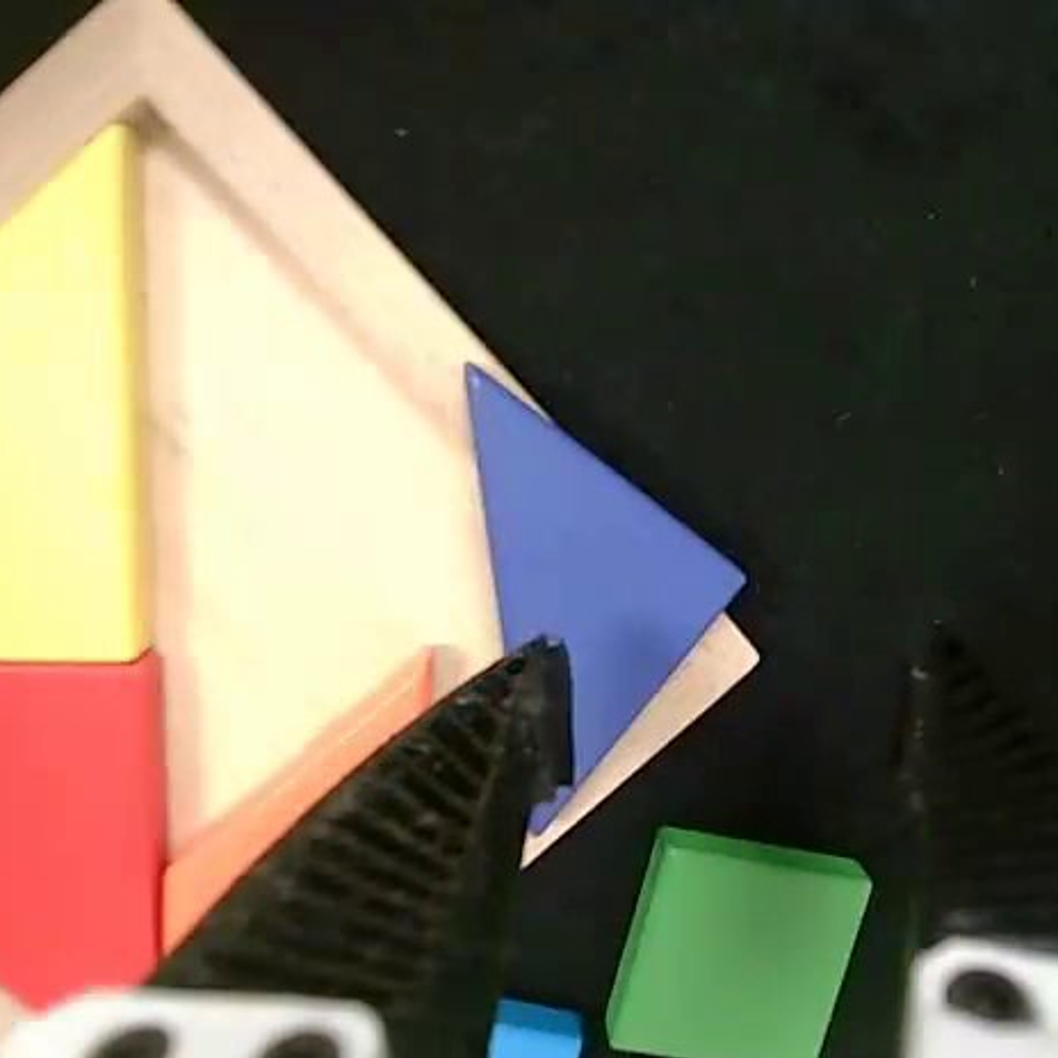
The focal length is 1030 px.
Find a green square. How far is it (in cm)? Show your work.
Pixel: (737, 945)
Edge pixels: (627, 935), (844, 975)
Size in pixels = √((844 − 627)² + (975 − 935)²) = 221 px
Actual size ≈ 3.6 cm
Distance = focal length × actual size / size in pixels = 1030 × 3.6 / 221 = 16.8 cm
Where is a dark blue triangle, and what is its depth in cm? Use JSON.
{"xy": [589, 573], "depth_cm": 15.0}
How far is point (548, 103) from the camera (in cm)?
14.2
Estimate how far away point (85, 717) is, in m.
0.145
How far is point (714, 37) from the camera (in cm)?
14.3
